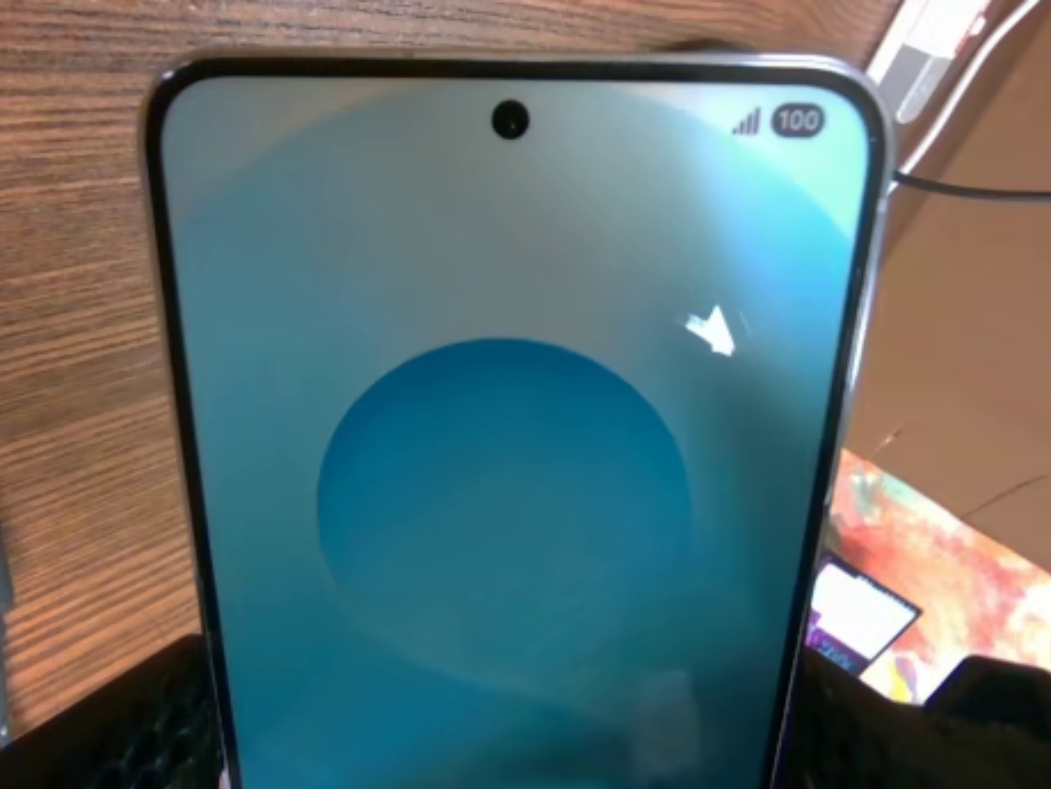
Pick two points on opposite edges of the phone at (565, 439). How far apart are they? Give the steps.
Real size: about 6.2 cm
Edge pixels: (179, 439), (839, 439)
Size in the image = 839 - 179 = 660 px
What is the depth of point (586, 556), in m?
0.07
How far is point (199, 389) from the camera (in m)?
0.07
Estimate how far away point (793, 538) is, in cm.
7.3
